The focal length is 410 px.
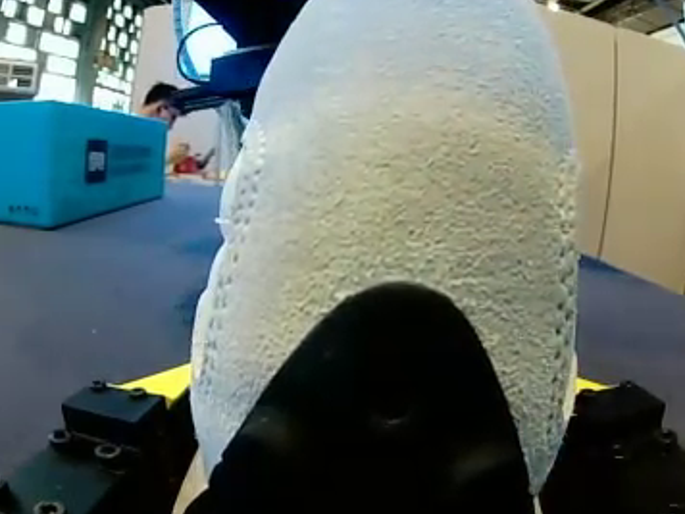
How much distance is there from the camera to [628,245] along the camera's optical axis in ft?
7.080

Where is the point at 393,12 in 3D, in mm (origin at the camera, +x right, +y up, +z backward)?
(9, 45, -66)

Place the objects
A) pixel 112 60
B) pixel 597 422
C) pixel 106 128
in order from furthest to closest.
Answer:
pixel 112 60
pixel 106 128
pixel 597 422

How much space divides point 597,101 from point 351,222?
2.591m

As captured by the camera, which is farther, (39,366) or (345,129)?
(39,366)

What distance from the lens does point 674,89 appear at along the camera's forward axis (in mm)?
1841

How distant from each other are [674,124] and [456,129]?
294.7 centimetres

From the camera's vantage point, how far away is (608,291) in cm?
30.6

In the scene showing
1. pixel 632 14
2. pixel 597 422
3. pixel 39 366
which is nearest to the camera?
pixel 597 422

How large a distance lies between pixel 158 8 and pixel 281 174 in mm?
2848

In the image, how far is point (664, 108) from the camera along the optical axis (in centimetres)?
189.2

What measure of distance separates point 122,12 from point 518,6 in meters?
6.910

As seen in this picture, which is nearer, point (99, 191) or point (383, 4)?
point (383, 4)

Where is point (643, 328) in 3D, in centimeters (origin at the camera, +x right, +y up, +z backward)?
(20.6, -5.6, -22.3)

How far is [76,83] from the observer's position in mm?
4702

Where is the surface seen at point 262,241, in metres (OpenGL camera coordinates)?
(-0.013, 0.002, -0.066)

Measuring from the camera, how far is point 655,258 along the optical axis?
2.155 metres

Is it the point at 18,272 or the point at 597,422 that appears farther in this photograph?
the point at 18,272

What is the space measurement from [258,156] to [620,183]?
267.5 centimetres

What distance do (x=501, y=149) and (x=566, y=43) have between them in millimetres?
2535

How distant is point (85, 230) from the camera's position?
38.4 cm

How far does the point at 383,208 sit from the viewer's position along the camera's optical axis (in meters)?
0.062

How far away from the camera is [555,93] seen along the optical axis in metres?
0.063
